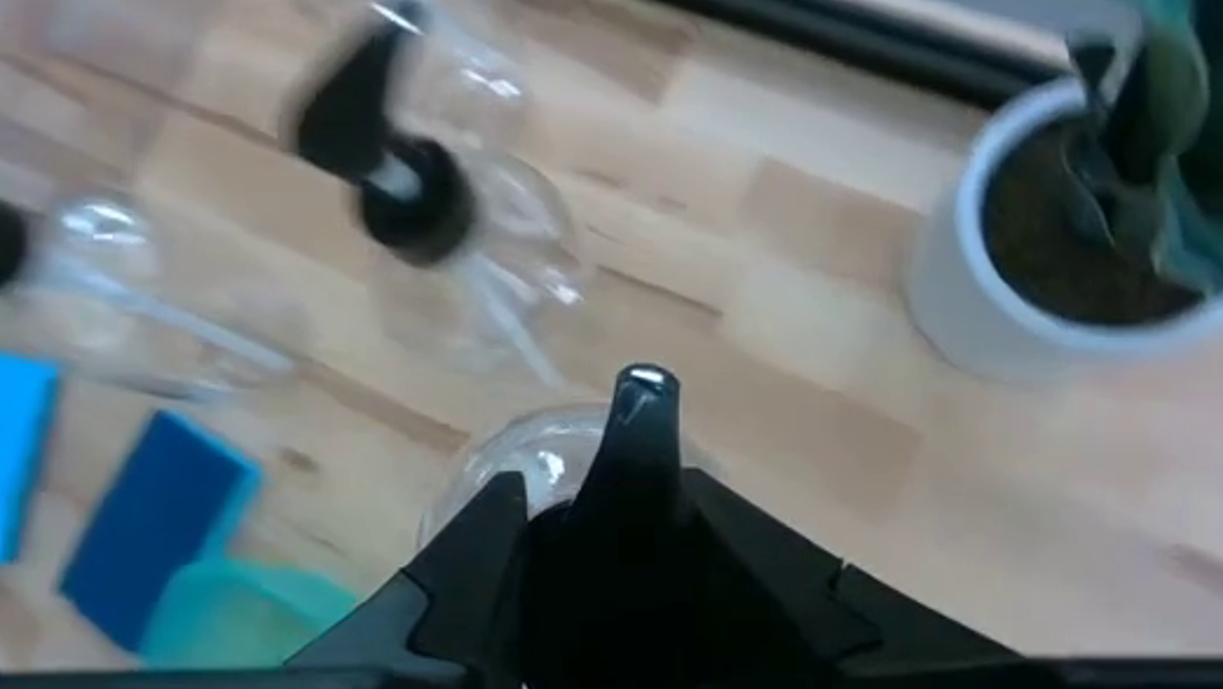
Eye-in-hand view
Query: After a horizontal flip of the picture, would the blue sponge seen at [181, 490] sit further to the right or left than the potted plant seen at [1076, 296]? Return JSON.
Result: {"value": "right"}
Query: If the gripper drifted off the blue sponge seen at [181, 490] and ended up over the potted plant seen at [1076, 296], which way did it drift, right or left? Return JSON.
Result: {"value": "right"}
Query: In a y-up frame laid over the photo, is the y component of the offset vector from the blue sponge seen at [181, 490] toward the potted plant seen at [1076, 296] positive or negative? Return JSON.
Result: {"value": "positive"}
